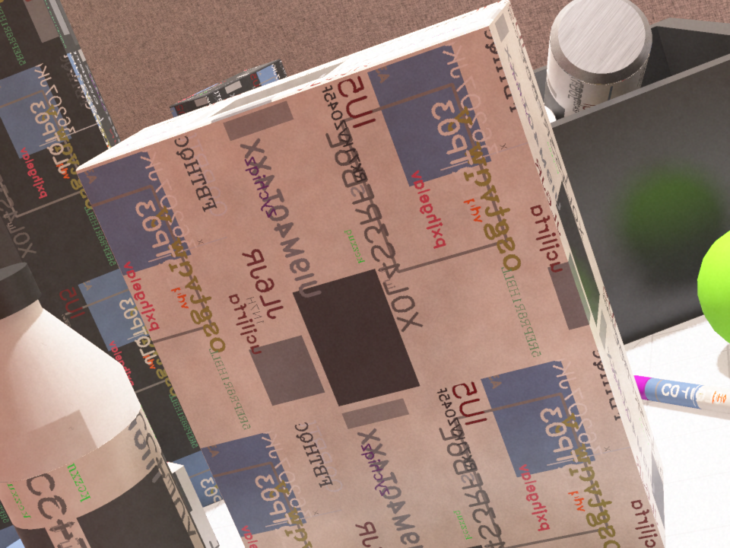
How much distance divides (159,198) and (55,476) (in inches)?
4.25

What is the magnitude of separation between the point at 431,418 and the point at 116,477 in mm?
119

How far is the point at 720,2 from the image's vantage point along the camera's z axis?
308.0 centimetres

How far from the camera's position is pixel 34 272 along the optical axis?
0.555 metres

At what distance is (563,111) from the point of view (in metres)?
0.650

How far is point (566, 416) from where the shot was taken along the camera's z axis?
1.311 feet

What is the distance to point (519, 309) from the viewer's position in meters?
0.390

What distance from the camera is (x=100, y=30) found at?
488.7cm

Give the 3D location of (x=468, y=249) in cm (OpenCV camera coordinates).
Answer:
(3.5, -0.8, 38.6)

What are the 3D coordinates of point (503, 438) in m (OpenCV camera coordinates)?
(0.049, 0.058, 0.408)

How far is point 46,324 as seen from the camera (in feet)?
1.403

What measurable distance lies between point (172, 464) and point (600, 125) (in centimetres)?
26.3

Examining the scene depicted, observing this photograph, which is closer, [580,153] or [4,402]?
[4,402]

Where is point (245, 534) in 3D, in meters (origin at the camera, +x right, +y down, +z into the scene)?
(-0.046, 0.102, 0.448)

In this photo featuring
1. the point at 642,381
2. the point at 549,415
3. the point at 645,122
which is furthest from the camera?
the point at 645,122

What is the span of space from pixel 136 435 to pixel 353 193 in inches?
5.10

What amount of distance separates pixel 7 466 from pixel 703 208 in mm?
355

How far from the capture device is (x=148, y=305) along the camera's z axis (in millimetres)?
421

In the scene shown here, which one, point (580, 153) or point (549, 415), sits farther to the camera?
point (580, 153)

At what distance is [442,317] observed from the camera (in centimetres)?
39.7

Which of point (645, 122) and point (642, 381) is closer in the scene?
point (642, 381)

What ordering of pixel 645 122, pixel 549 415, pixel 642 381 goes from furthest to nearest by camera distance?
pixel 645 122 → pixel 642 381 → pixel 549 415

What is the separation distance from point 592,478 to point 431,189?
0.389ft
